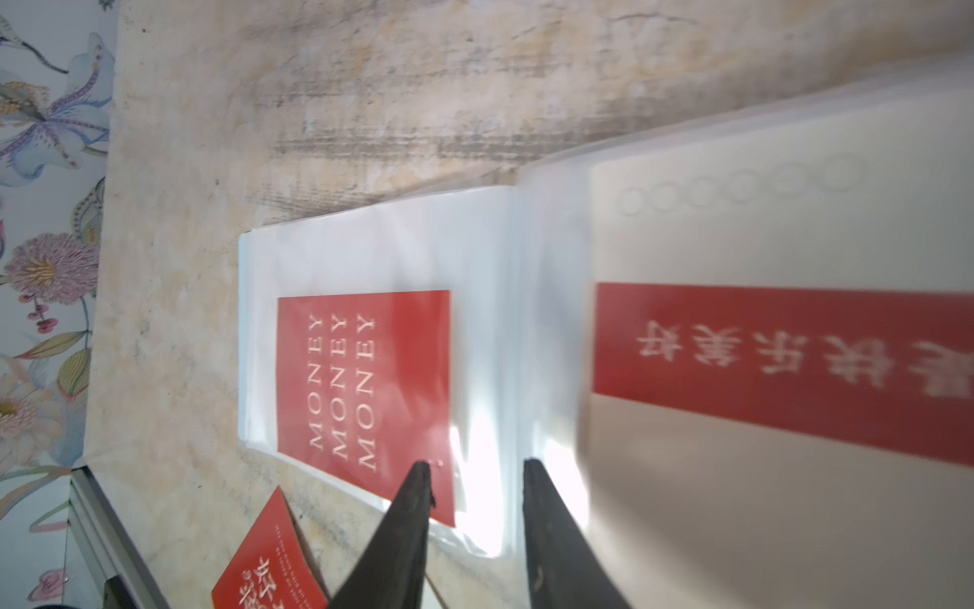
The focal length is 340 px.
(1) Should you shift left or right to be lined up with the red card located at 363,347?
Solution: left
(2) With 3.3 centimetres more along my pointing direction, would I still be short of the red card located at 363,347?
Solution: yes
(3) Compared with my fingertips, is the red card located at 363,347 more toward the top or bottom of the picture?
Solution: top
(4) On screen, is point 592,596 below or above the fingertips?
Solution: below
